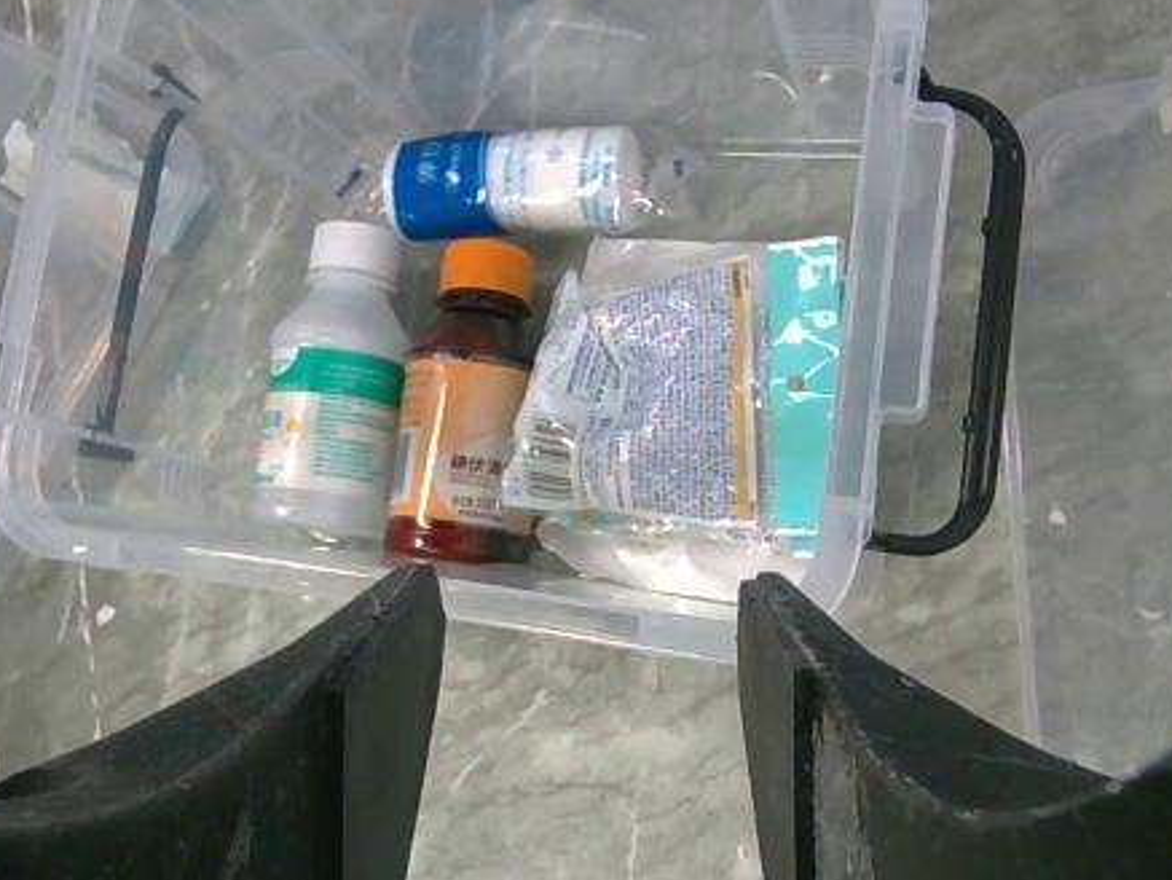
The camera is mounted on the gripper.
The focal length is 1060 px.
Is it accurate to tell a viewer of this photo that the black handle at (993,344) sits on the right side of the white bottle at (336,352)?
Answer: yes
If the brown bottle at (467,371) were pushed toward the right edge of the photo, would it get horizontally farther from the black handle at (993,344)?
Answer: no
